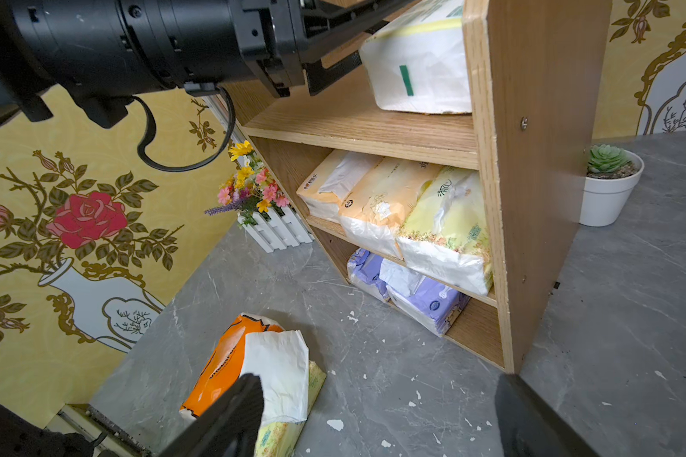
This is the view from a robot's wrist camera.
If this photo were placed immediately to the left of another photo, would the orange pack near (220, 375) be closer to the join than to this photo's outer edge?
Options: no | yes
no
If the orange pack near (220, 375) were pushed to the left in the image, would it end up nearer the photo's centre?
Options: no | yes
no
